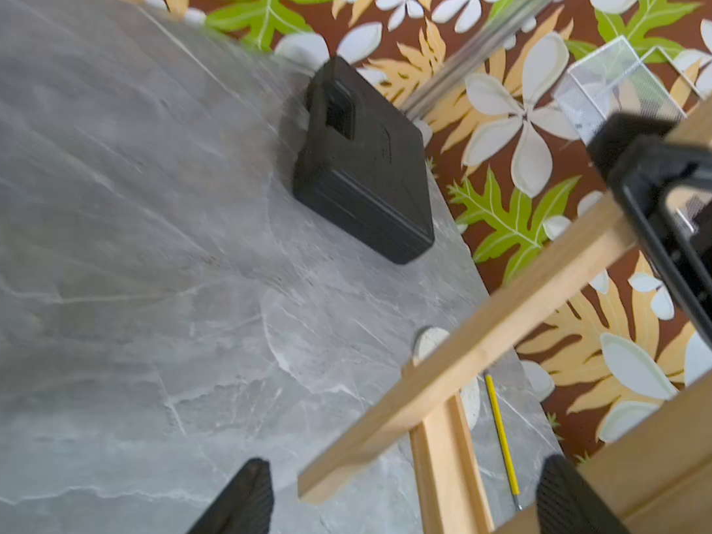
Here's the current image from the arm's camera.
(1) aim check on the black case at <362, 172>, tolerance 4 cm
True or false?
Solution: False
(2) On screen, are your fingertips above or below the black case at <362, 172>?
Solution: The fingertips appear below the black case at <362, 172> in the photo.
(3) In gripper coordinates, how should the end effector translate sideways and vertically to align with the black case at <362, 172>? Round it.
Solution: You'd move 5 cm to the left and 8 cm down.
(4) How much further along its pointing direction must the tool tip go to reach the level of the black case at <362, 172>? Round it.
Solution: Close to 42 cm.
